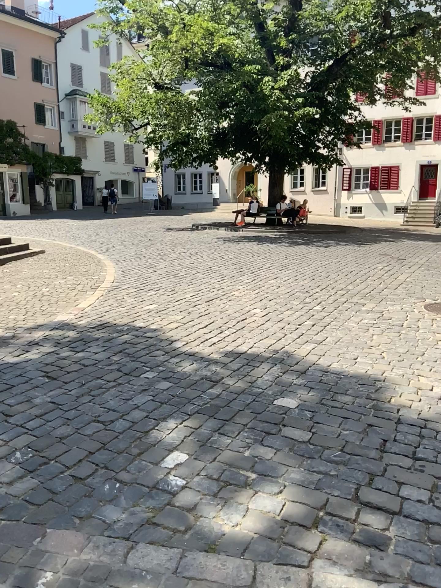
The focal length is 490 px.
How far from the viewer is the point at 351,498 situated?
2.41 meters

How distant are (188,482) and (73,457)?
0.72m

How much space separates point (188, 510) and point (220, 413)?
1021mm

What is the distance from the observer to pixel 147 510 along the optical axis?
7.66 feet

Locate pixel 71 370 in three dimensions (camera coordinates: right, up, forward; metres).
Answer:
(-1.26, -0.65, 4.11)

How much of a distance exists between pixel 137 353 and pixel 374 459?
242 centimetres

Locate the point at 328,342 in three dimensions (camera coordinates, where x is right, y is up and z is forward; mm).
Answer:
(1039, -485, 4754)

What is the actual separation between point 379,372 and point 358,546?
2.09 metres

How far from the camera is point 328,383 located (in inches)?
150

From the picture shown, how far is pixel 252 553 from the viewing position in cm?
204

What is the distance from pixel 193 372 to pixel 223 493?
65.4 inches

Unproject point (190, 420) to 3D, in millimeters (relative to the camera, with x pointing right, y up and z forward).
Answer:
(-202, -841, 3217)

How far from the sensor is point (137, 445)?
2.92m

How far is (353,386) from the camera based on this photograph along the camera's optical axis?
3.75 metres

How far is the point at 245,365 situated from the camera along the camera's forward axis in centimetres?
419

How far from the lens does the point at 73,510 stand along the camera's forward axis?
2336mm

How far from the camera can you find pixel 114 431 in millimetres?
3082

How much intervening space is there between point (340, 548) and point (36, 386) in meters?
2.59
